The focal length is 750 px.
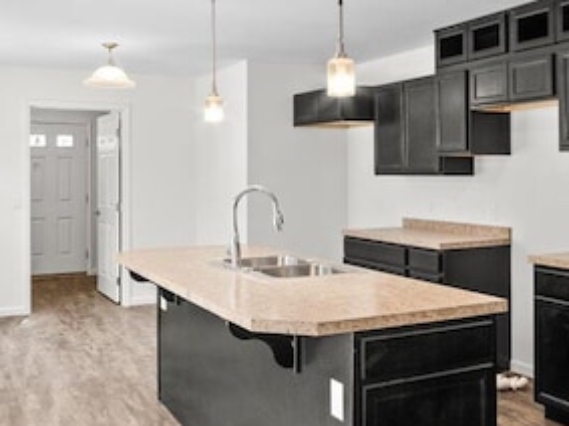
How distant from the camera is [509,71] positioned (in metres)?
4.51

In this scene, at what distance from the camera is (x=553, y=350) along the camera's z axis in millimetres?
3974

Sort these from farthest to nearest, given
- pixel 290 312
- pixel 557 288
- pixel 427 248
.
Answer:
pixel 427 248
pixel 557 288
pixel 290 312

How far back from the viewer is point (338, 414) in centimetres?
252

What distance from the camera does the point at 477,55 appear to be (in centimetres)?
482

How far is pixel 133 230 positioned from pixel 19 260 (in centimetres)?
112

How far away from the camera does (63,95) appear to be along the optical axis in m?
7.48

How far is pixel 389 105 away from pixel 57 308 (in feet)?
13.6

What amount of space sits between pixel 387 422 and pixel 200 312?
1.60 m

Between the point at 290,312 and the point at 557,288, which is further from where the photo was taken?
the point at 557,288

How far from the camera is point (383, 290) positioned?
9.50ft

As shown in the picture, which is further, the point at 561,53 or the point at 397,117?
the point at 397,117

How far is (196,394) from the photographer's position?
3940 millimetres

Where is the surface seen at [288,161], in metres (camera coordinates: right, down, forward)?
(0.04, -0.47, 6.78)

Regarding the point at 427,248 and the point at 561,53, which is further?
the point at 427,248

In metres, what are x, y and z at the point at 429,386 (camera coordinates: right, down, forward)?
(0.49, 0.58, 2.54)

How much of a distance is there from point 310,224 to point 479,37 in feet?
8.62

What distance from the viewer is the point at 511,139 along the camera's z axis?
5.08 m

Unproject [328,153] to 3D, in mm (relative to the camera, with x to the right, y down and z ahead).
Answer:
(420, -559, 6964)

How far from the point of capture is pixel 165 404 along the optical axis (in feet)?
14.8

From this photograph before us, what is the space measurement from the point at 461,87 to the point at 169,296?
2363mm

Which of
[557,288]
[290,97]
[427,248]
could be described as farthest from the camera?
[290,97]

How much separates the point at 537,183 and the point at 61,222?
732 cm
